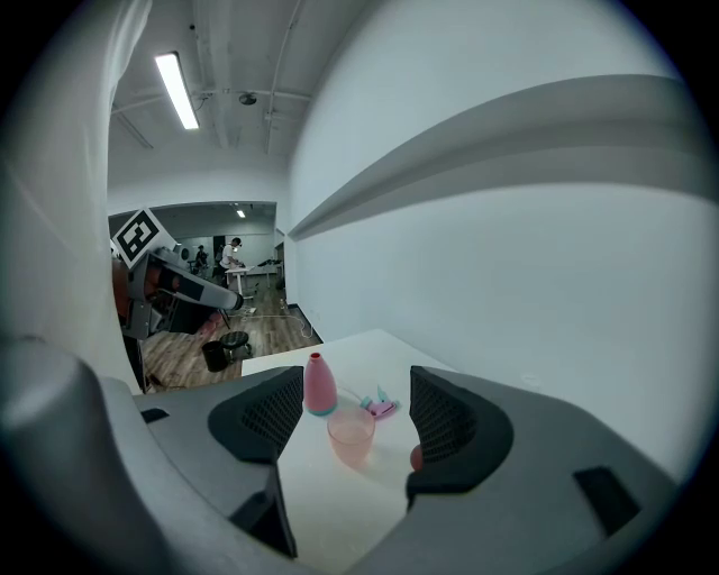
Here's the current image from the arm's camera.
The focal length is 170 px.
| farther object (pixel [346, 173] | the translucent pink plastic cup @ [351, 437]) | pixel [346, 173] |
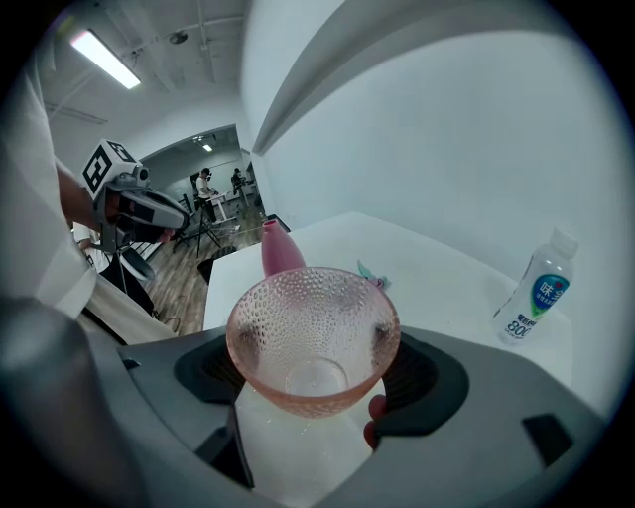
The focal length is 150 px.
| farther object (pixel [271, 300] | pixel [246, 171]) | pixel [246, 171] |
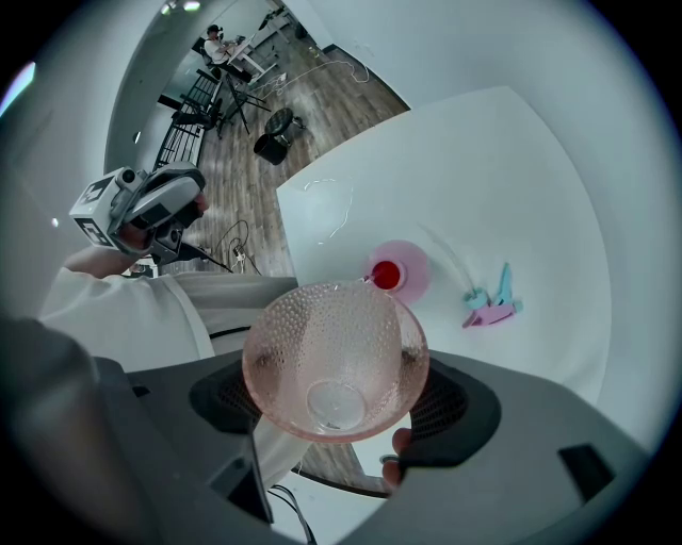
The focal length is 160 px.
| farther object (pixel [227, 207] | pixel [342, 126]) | pixel [227, 207] |
